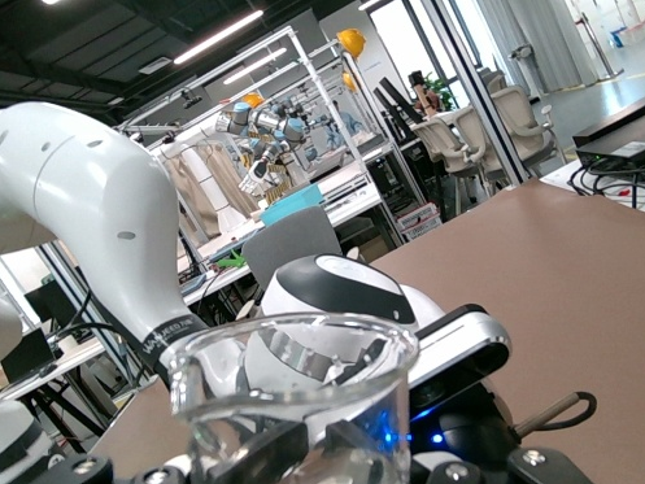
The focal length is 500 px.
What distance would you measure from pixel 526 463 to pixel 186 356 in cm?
7.9

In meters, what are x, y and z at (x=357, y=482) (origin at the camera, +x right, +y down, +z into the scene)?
(0.007, 0.048, 0.100)

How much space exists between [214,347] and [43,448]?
2.514 feet

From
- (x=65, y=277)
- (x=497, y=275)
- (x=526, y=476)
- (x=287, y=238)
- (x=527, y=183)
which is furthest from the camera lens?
(x=287, y=238)

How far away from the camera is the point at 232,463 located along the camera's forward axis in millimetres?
101

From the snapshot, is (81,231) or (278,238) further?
(278,238)

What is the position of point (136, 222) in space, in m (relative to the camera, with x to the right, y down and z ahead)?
(-0.157, -0.017, 0.437)

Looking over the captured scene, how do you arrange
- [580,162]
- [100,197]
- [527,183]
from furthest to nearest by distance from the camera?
[527,183]
[580,162]
[100,197]

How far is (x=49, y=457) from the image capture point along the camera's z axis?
74.0 centimetres

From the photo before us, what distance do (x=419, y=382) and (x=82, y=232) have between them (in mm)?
324

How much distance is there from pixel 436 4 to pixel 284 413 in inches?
48.37

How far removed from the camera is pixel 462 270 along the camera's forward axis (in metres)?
0.949

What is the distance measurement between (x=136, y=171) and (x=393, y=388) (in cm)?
39.0

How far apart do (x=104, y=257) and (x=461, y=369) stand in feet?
1.047

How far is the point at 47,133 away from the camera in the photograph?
460 millimetres

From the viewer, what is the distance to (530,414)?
505 millimetres

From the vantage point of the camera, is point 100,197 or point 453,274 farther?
point 453,274

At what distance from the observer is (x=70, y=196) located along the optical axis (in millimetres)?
434

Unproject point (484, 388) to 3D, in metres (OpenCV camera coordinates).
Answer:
(0.086, 0.078, 0.262)

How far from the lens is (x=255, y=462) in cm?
10.0

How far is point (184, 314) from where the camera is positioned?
1.481 feet

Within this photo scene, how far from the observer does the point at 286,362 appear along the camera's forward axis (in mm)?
133

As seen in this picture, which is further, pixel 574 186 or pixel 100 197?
pixel 574 186
